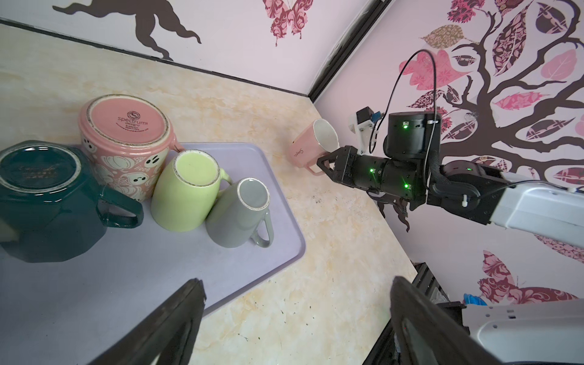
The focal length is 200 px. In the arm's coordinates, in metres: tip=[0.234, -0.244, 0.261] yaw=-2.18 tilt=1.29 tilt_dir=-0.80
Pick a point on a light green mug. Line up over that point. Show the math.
Light green mug: pixel (187, 185)
Spot straight below the gripper: (182, 347)
Offset right in the picture ~ -0.063 m, ignoring height (the point only appears right of the landing spot because of the viewpoint)
Offset up in the picture ~ 0.132 m
Picture right, in the arm's axes = (cos(yaw), sin(yaw)) = (cos(-2.18), sin(-2.18)) = (-0.572, -0.820)
Picture up, in the arm's axes = (-sin(yaw), cos(yaw)) = (0.820, -0.572)
Move = offset right * picture right + offset up * picture up = -0.063 * (-0.572, -0.820) + 0.132 * (0.820, -0.572) = (0.144, -0.024) m
Target = tip + move = (0.234, -0.244) + (0.144, -0.024) = (0.378, -0.268) m
Distance to move = sqrt(0.144**2 + (-0.024)**2) = 0.146 m
Already lined up (within 0.02 m)? 0.146 >= 0.02, so no
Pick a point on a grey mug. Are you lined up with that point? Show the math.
Grey mug: pixel (240, 209)
Spot straight below the gripper: (182, 347)
Offset right in the picture ~ 0.010 m
Offset up in the picture ~ 0.133 m
Picture right, in the arm's axes = (cos(yaw), sin(yaw)) = (cos(-2.18), sin(-2.18)) = (-0.572, -0.820)
Picture up, in the arm's axes = (-sin(yaw), cos(yaw)) = (0.820, -0.572)
Move = offset right * picture right + offset up * picture up = 0.010 * (-0.572, -0.820) + 0.133 * (0.820, -0.572) = (0.103, -0.084) m
Target = tip + move = (0.234, -0.244) + (0.103, -0.084) = (0.337, -0.328) m
Distance to move = sqrt(0.103**2 + (-0.084)**2) = 0.133 m
Lined up (within 0.02 m)? 0.133 >= 0.02, so no
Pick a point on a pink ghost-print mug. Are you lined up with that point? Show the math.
Pink ghost-print mug: pixel (128, 138)
Spot straight below the gripper: (182, 347)
Offset right in the picture ~ -0.133 m
Offset up in the picture ~ 0.149 m
Picture right, in the arm's axes = (cos(yaw), sin(yaw)) = (cos(-2.18), sin(-2.18)) = (-0.572, -0.820)
Picture up, in the arm's axes = (-sin(yaw), cos(yaw)) = (0.820, -0.572)
Move = offset right * picture right + offset up * picture up = -0.133 * (-0.572, -0.820) + 0.149 * (0.820, -0.572) = (0.198, 0.024) m
Target = tip + move = (0.234, -0.244) + (0.198, 0.024) = (0.432, -0.220) m
Distance to move = sqrt(0.198**2 + 0.024**2) = 0.199 m
Lined up (within 0.02 m)? 0.199 >= 0.02, so no
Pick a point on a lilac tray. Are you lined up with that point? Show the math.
Lilac tray: pixel (71, 306)
Spot straight below the gripper: (182, 347)
Offset right in the picture ~ -0.119 m
Offset up in the picture ~ 0.025 m
Picture right, in the arm's axes = (cos(yaw), sin(yaw)) = (cos(-2.18), sin(-2.18)) = (-0.572, -0.820)
Picture up, in the arm's axes = (-sin(yaw), cos(yaw)) = (0.820, -0.572)
Move = offset right * picture right + offset up * picture up = -0.119 * (-0.572, -0.820) + 0.025 * (0.820, -0.572) = (0.089, 0.083) m
Target = tip + move = (0.234, -0.244) + (0.089, 0.083) = (0.323, -0.161) m
Distance to move = sqrt(0.089**2 + 0.083**2) = 0.122 m
Lined up (within 0.02 m)? 0.122 >= 0.02, so no
